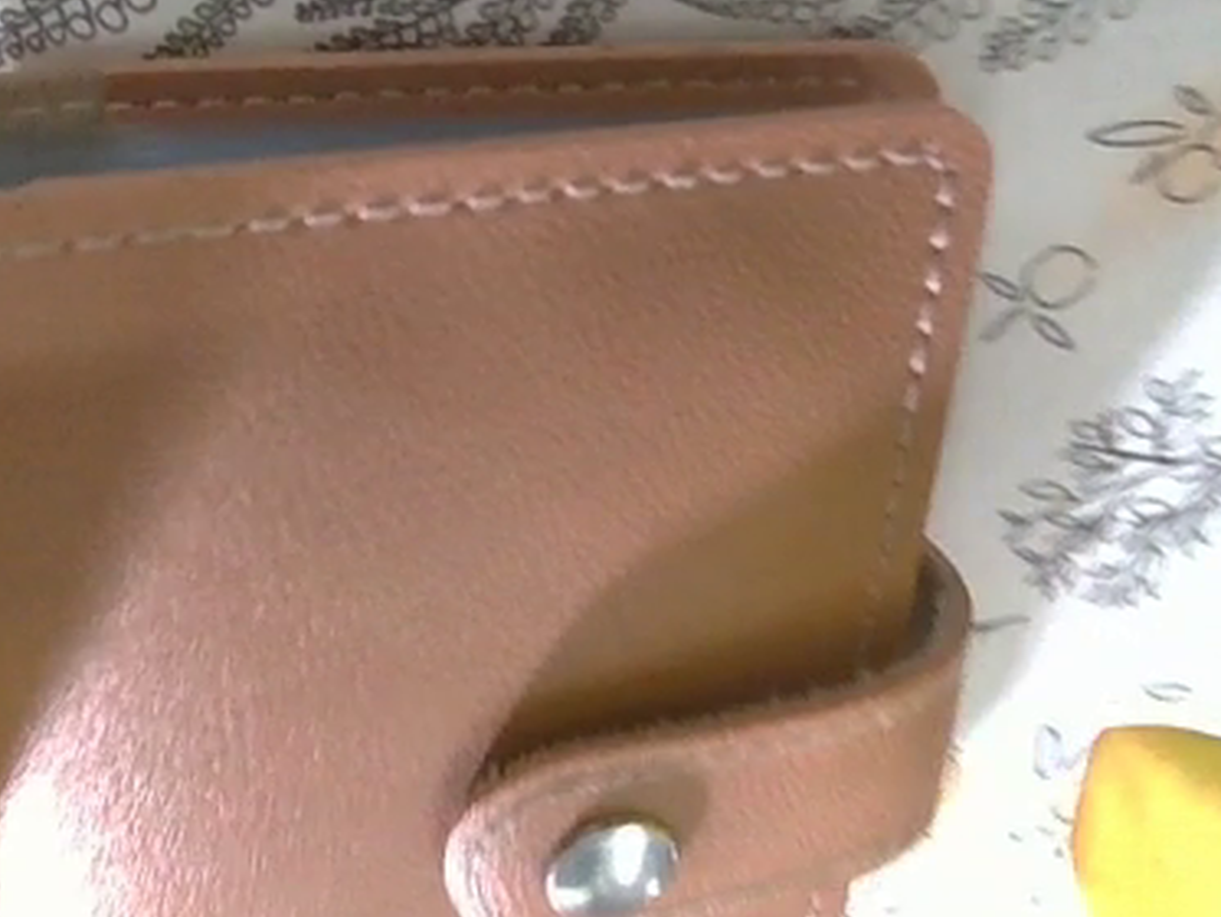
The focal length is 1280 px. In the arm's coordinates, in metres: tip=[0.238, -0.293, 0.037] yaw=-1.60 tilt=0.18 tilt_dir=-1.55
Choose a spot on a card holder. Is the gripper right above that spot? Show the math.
Card holder: pixel (374, 535)
Where the gripper would land: (507, 803)
Error right in the image ~ -0.009 m
Error up in the image ~ 0.027 m
Image right, in the arm's axes = (cos(yaw), sin(yaw)) = (cos(-1.60), sin(-1.60)) = (-0.029, -1.000)
Image up, in the arm's axes = (-sin(yaw), cos(yaw)) = (1.000, -0.029)
Move = error right * image right + error up * image up = -0.009 * (-0.029, -1.000) + 0.027 * (1.000, -0.029) = (0.027, 0.008) m
New position = tip + move = (0.238, -0.293) + (0.027, 0.008) = (0.265, -0.285) m
Length of the move = sqrt(0.027**2 + 0.008**2) = 0.028 m
Lined up (within 0.02 m)? 0.028 >= 0.02, so no
